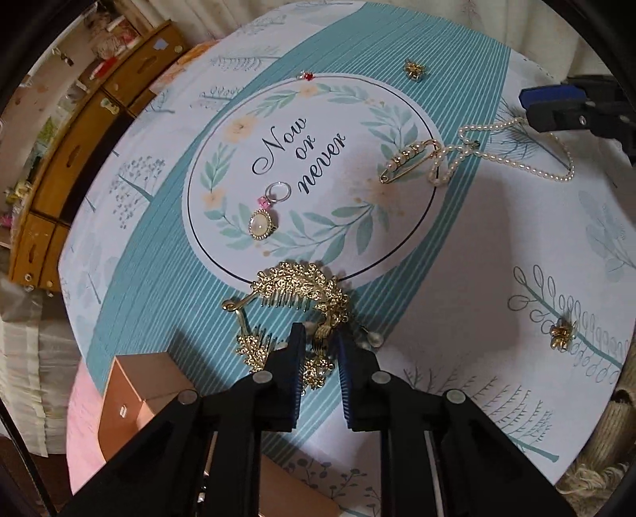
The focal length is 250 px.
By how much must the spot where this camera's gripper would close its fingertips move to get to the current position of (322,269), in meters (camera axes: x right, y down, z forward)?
(0.004, -0.035, 0.010)

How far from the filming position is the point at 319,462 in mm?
117

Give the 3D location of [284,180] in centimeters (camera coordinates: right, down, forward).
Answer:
(-2.2, -6.1, 15.9)

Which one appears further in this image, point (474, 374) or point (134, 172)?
point (134, 172)

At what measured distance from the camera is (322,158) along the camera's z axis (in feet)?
0.511

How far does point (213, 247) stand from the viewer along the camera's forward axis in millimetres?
161

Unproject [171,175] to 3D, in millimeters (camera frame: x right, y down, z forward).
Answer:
(-138, -90, 191)

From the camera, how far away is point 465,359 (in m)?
0.113

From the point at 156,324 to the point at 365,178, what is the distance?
18.9 centimetres

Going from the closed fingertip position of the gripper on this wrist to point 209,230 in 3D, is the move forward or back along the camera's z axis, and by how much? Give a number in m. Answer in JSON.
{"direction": "forward", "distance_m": 0.034}

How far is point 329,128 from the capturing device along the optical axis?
0.160 m

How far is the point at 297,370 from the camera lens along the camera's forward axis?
0.272 ft

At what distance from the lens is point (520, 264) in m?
0.113

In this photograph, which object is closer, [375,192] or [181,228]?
[375,192]

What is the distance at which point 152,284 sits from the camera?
0.170m

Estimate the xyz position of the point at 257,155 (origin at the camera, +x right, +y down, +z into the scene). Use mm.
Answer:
(-45, -88, 169)

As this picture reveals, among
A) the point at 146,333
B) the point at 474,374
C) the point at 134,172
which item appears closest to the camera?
the point at 474,374

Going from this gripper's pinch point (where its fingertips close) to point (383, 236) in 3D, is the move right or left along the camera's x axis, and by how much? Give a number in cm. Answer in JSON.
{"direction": "right", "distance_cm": 3.9}

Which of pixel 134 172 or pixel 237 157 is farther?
pixel 134 172

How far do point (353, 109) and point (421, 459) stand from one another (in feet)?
0.681

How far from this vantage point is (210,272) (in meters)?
0.158

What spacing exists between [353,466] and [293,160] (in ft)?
0.676

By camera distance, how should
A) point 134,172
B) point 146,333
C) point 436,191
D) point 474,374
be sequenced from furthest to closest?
point 134,172 → point 146,333 → point 436,191 → point 474,374

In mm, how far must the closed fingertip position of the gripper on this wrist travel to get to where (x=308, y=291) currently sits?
24

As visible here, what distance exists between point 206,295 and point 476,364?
176mm

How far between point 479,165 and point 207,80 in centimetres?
31.9

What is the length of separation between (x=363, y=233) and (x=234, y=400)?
0.362ft
